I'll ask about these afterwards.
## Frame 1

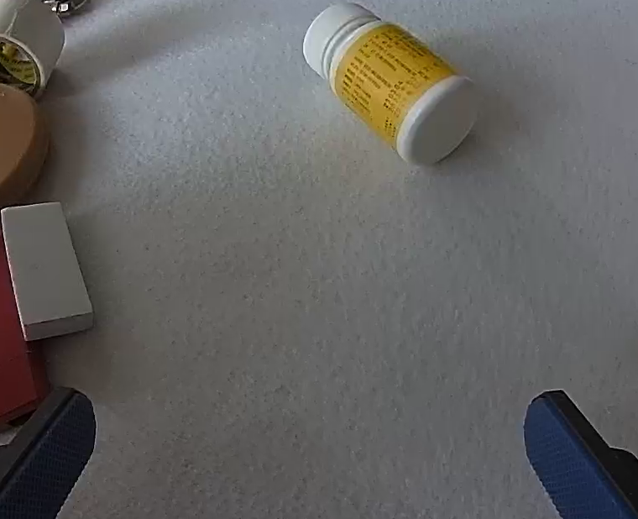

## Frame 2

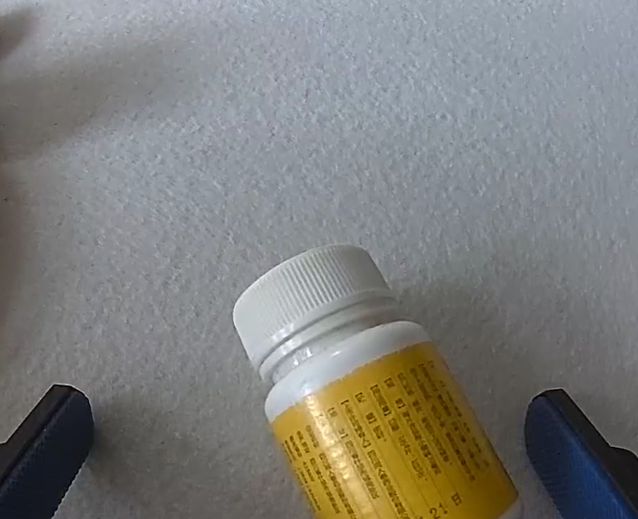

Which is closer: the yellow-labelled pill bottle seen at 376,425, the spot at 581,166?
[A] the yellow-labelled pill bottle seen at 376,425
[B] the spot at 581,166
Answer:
A
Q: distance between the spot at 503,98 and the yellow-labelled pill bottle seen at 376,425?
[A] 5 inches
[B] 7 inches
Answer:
A
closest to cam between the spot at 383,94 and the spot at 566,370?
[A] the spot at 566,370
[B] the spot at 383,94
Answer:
A
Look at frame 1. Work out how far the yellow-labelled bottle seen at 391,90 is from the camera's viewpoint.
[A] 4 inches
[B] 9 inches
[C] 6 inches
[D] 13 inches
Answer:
C
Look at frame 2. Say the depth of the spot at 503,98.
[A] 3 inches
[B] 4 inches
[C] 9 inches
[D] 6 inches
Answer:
D
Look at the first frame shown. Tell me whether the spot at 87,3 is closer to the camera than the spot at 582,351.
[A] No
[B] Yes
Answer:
A
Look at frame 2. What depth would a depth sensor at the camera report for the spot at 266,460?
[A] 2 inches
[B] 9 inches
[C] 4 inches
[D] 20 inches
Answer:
C
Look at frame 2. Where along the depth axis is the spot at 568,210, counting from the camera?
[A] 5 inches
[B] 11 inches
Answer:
A
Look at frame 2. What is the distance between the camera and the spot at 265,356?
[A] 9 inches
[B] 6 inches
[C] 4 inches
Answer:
C
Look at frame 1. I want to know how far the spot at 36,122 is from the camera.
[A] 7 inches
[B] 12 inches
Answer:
A
